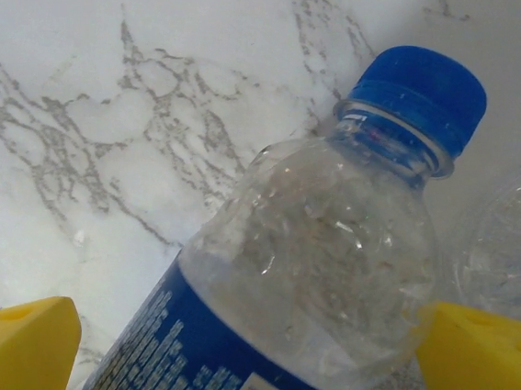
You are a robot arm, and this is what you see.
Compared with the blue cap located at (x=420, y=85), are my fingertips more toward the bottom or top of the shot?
Bottom
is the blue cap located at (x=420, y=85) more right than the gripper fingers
Yes
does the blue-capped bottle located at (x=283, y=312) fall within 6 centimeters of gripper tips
Yes
